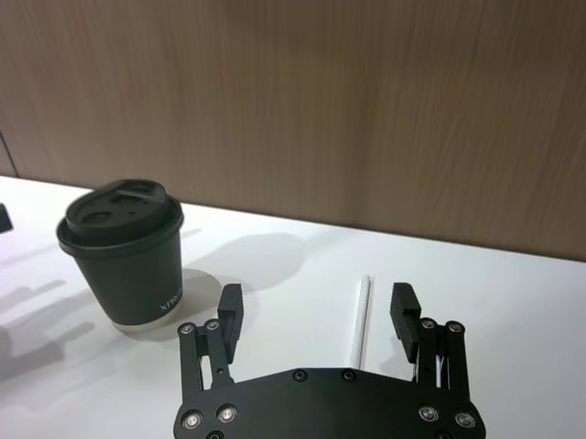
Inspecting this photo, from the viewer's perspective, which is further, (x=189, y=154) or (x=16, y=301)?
(x=189, y=154)

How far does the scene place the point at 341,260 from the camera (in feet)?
1.267

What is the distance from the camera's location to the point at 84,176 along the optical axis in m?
0.533

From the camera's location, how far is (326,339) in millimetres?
296

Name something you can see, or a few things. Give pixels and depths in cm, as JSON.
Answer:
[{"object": "worktop", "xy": [513, 301], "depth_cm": 33.9}, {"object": "straw", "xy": [363, 319], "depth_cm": 31.5}]

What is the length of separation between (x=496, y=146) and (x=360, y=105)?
0.460ft

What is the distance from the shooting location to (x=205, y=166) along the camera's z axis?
0.463 m

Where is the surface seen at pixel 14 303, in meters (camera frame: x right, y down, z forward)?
(-0.257, 0.077, 0.327)

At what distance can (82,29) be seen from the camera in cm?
41.7

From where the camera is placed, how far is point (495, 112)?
33.6 cm

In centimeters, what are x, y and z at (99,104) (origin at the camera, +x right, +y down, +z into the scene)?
(-25.3, -14.9, 46.2)

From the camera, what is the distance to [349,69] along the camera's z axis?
355mm

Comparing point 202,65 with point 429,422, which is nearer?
point 429,422

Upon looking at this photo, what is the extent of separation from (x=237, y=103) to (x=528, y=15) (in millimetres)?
284

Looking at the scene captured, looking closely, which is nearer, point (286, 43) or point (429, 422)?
point (429, 422)

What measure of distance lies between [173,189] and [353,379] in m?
0.436

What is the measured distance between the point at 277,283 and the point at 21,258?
0.282 m

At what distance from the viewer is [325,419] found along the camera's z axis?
0.336 ft
